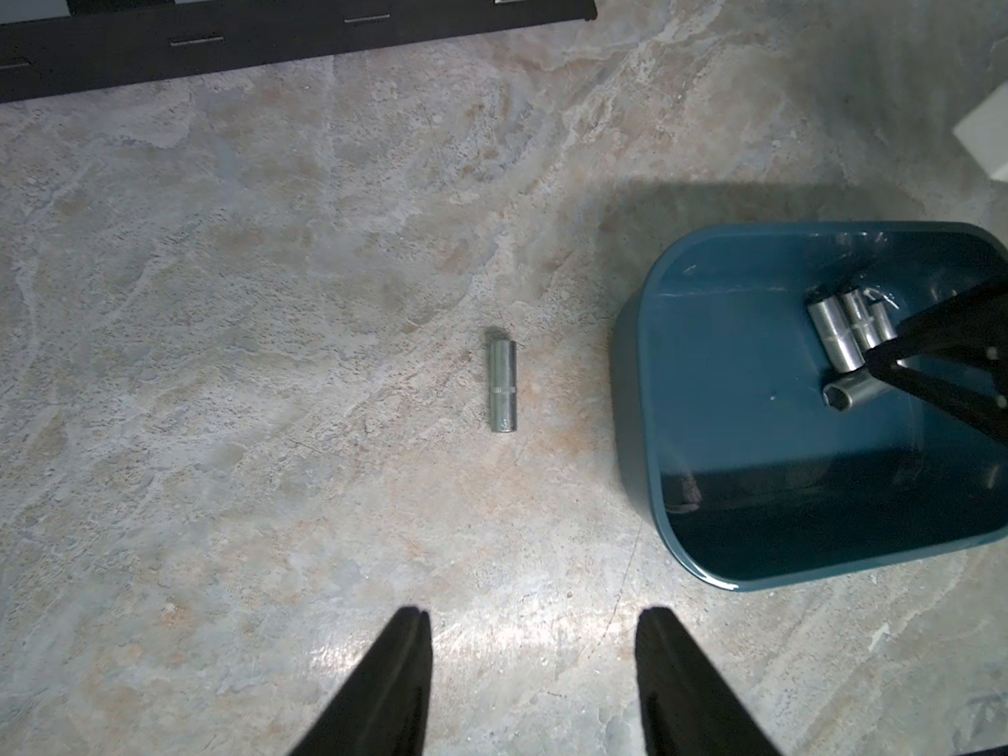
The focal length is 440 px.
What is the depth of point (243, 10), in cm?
20.3
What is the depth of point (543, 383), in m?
0.26
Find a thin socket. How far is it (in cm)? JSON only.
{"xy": [826, 315], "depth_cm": 28.3}
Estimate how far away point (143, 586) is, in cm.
21.2
